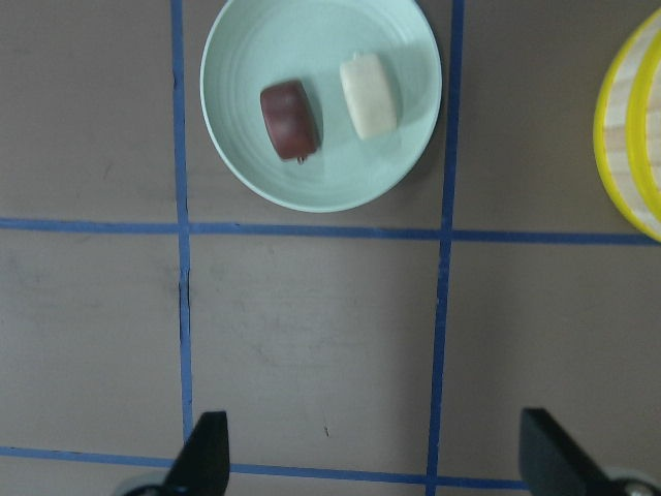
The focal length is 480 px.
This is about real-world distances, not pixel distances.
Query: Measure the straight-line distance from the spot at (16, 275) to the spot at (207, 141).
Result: 23.3 cm
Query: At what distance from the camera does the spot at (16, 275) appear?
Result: 46.2 cm
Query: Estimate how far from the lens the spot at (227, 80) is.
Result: 40.9 cm
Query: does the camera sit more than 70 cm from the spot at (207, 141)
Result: No
